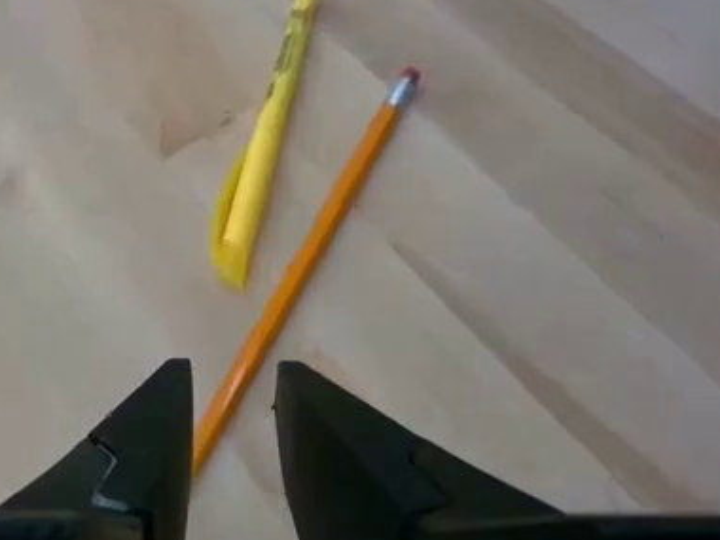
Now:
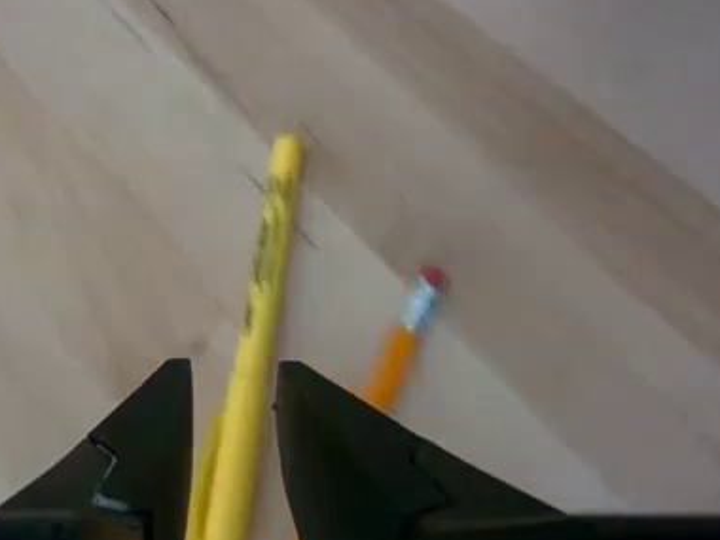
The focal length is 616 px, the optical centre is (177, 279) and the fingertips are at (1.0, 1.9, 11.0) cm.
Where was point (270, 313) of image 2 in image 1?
[287, 87]
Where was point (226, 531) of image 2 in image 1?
[246, 214]
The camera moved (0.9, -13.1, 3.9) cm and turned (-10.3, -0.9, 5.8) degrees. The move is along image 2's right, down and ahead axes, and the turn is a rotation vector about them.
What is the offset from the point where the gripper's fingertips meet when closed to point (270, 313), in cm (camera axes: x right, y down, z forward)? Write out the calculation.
Same point in image 1: (287, 87)
Lens distortion: small
Corrected for the turn = (287, 87) rotated by (10.3, 0.9, -5.8) degrees = (279, -56)
Shift in y = -56 - 313 = -369 px
Pixels from centre = -56 - 279 = -335 px
Depth = (focal length × move down - pixels from centre × move ahead) / shift = (616 × (-13.1) - (-335) × 3.9) / (-369) = (-8069.6 - (-1306.5)) / (-369) = -6763.1 / (-369) = 18.3 cm
Right of the camera = (x - centre x) × depth / focal length = (270 - 177) × 18.3 / 616 = 2.8 cm
Down from the camera = (y - centre y) × depth / focal length = (313 - 279) × 18.3 / 616 = 1.0 cm
From the fingertips = (right, down, depth) - fingertips = (2.8, 1.0, 18.3) - (1.0, 1.9, 11.0) = (1.8, -0.9, 7.3) cm
Would the fingertips close on that exact spot? no
